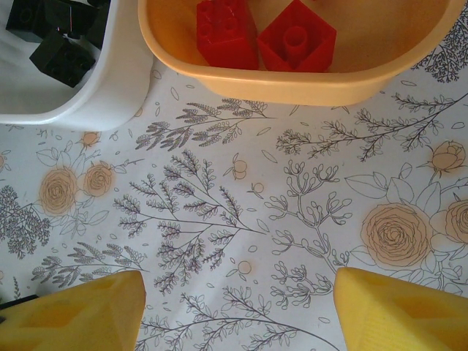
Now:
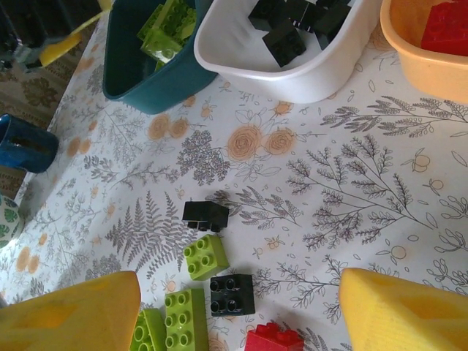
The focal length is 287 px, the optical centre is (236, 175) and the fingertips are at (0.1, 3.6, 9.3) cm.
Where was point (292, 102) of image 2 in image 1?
[97, 131]
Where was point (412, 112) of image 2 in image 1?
[218, 116]
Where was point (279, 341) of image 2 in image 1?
out of view
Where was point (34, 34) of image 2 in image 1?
out of view
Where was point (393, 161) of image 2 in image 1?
[215, 174]
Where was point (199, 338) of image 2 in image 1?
out of view
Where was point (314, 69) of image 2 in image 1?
[94, 94]
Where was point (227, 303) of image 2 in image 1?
out of view
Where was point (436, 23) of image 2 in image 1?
[204, 24]
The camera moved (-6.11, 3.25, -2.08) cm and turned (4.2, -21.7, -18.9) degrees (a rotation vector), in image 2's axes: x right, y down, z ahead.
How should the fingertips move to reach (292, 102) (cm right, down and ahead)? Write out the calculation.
Same point in image 1: (97, 131)
Lens distortion: small
Without the rotation = (97, 131) rotated by (-4.2, 21.7, 18.9) degrees = (230, 134)
Shift in x = 230 − 292 = -62 px
Pixels from centre = 230 − 236 = -6 px
Depth = (focal length × move right − pixels from centre × move ahead) / shift = (287 × (-6.11) − (-6) × (-2.08)) / (-62) = (-1753.57 − 12.48) / (-62) = -1766.05 / (-62) = 28.5 cm
Right of the camera = (x − centre x) × depth / focal length = (292 − 236) × 28.5 / 287 = 5.6 cm
Down from the camera = (y − centre y) × depth / focal length = (102 − 175) × 28.5 / 287 = -7.2 cm
From the fingertips = (right, down, depth) − fingertips = (5.6, -7.2, 28.5) − (0.1, 3.6, 9.3) = (5.5, -10.8, 19.2) cm
Would closing now pinch that exact spot? no
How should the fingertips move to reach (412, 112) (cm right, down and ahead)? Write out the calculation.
Same point in image 1: (218, 116)
Lens distortion: small
Without the rotation = (218, 116) rotated by (-4.2, 21.7, 18.9) degrees = (346, 150)
Shift in x = 346 − 412 = -66 px
Pixels from centre = 346 − 236 = 110 px
Depth = (focal length × move right − pixels from centre × move ahead) / shift = (287 × (-6.11) − 110 × (-2.08)) / (-66) = (-1753.57 − (-228.8)) / (-66) = -1524.77 / (-66) = 23.1 cm
Right of the camera ≈ 14.4 cm
Down from the camera ≈ -5.1 cm
From the fingertips = (right, down, depth) − fingertips = (14.4, -5.1, 23.1) − (0.1, 3.6, 9.3) = (14.3, -8.7, 13.8) cm
Would closing now pinch that exact spot? no
